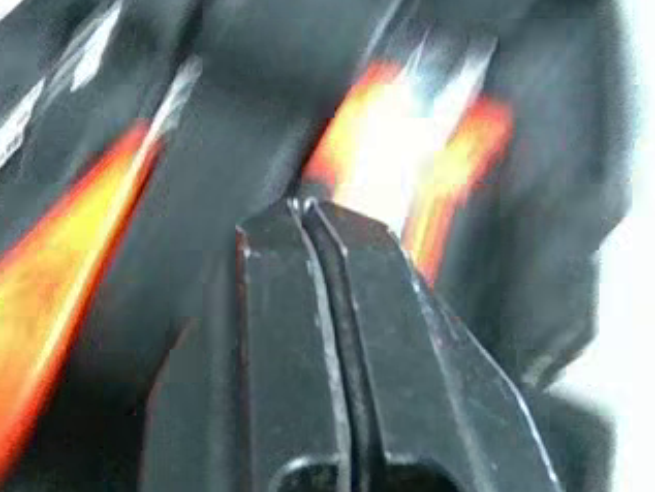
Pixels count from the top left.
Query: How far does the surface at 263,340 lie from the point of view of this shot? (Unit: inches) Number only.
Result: 2.3
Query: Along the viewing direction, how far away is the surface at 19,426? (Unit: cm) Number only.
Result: 8.8
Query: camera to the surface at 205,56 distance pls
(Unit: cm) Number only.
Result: 12.6
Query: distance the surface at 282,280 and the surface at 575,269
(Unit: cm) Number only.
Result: 6.4
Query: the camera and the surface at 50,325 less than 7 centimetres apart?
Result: no
